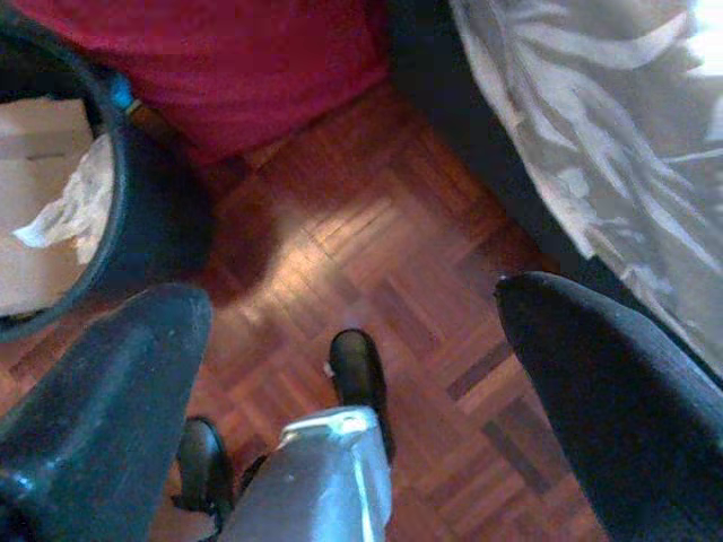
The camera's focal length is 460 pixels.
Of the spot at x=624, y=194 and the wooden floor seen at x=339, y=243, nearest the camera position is the spot at x=624, y=194.
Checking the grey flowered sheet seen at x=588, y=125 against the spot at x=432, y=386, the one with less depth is the grey flowered sheet seen at x=588, y=125.
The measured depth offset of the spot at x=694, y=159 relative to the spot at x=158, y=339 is 0.197 m.
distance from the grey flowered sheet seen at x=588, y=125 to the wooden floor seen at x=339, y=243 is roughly 0.397 m
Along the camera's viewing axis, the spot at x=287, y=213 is 0.686 m out.
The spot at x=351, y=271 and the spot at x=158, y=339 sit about 0.604 m from each other.
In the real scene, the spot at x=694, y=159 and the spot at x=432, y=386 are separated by 0.476 m, point to point.
